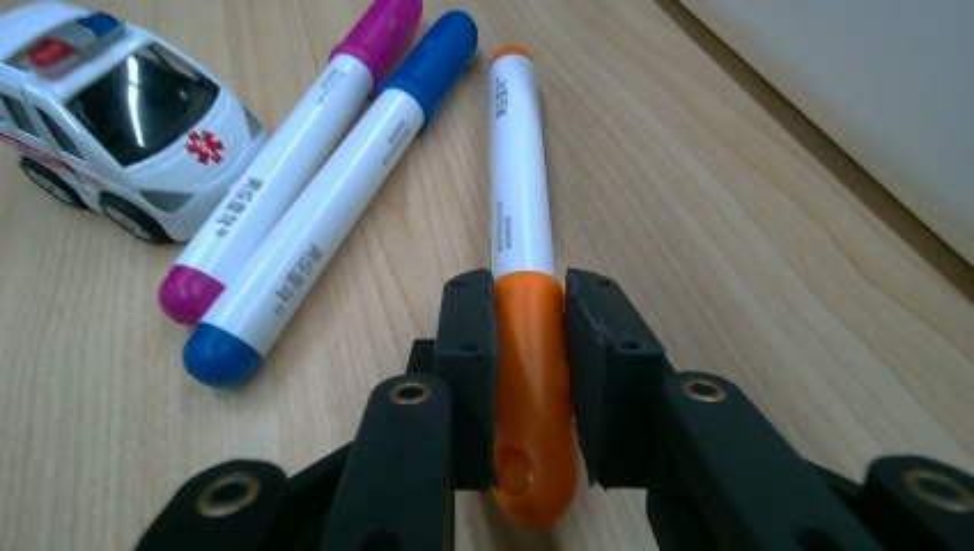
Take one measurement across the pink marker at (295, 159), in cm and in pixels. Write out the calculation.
Physical size ≈ 1.4 cm
Edge pixels: (271, 141), (313, 173)
Size in pixels = √((313 − 271)² + (173 − 141)²) = 53 px
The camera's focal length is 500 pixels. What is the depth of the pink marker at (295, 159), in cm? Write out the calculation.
Depth = focal length × physical size ÷ size in pixels = 500 × 1.4 ÷ 53 = 13.2 cm
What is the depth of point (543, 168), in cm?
11.7
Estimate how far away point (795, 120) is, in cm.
15.9
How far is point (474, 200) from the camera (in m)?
0.139
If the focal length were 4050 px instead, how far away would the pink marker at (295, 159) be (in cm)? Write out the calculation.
Depth = focal length × physical size ÷ size in pixels = 4050 × 1.4 ÷ 53 = 107.0 cm
